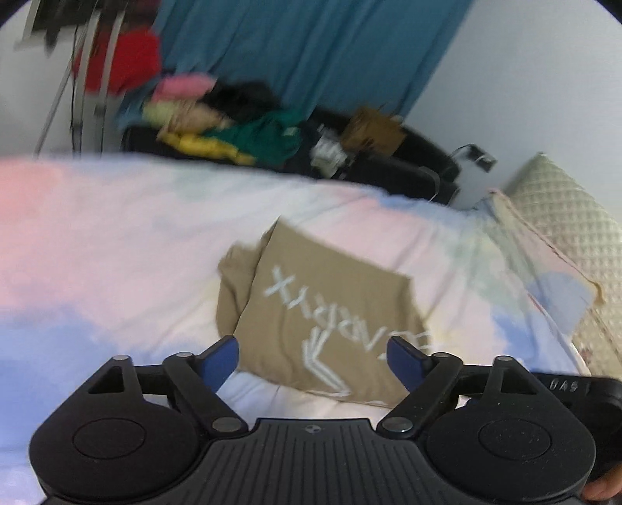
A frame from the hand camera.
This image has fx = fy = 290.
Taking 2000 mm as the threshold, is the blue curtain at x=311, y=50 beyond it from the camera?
No.
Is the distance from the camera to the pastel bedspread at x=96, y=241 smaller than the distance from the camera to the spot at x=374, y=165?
Yes.
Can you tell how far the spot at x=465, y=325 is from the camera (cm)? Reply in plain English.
The spot at x=465, y=325 sits 45.5 cm from the camera.
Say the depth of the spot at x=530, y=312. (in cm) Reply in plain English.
From where the picture was taken, the spot at x=530, y=312 is about 60.0 cm away.
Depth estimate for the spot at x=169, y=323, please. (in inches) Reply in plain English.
The distance between the lens and the spot at x=169, y=323 is 9.8 in.
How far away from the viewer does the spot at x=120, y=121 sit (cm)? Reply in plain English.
From the viewpoint of this photo, the spot at x=120, y=121 is 88.9 cm away.
